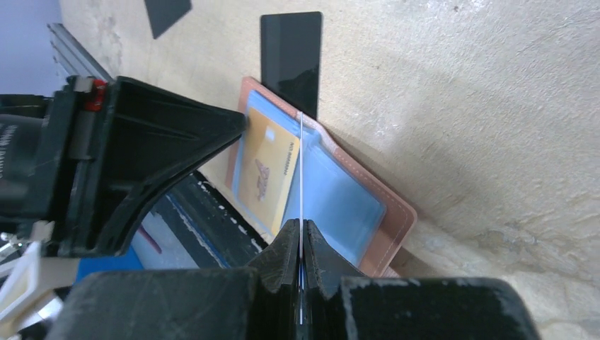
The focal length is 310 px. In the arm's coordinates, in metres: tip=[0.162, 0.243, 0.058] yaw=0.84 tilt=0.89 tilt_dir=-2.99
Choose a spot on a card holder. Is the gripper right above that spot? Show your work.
Card holder: pixel (398, 219)
Spot straight below the gripper: (349, 205)
Gap right in the image ~ 0.028 m
Gap up in the image ~ -0.001 m
Image right, in the arm's axes = (cos(yaw), sin(yaw)) = (cos(0.84), sin(0.84)) = (0.667, 0.745)
Image up, in the arm's axes = (-sin(yaw), cos(yaw)) = (-0.745, 0.667)
Move = gap right * image right + gap up * image up = 0.028 * (0.667, 0.745) + (-0.001) * (-0.745, 0.667) = (0.019, 0.020) m
Goal = tip + move = (0.162, 0.243) + (0.019, 0.020) = (0.181, 0.263) m
Length of the move = sqrt(0.019**2 + 0.020**2) = 0.028 m
Lined up (within 0.02 m)? 0.028 >= 0.02, so no
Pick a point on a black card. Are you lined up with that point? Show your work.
Black card: pixel (290, 30)
Spot straight below the gripper: (349, 205)
Gap right in the image ~ -0.057 m
Gap up in the image ~ 0.098 m
Image right, in the arm's axes = (cos(yaw), sin(yaw)) = (cos(0.84), sin(0.84)) = (0.667, 0.745)
Image up, in the arm's axes = (-sin(yaw), cos(yaw)) = (-0.745, 0.667)
Move = gap right * image right + gap up * image up = -0.057 * (0.667, 0.745) + 0.098 * (-0.745, 0.667) = (-0.111, 0.023) m
Goal = tip + move = (0.162, 0.243) + (-0.111, 0.023) = (0.051, 0.266) m
Length of the move = sqrt((-0.111)**2 + 0.023**2) = 0.113 m
Lined up (within 0.02 m)? 0.113 >= 0.02, so no
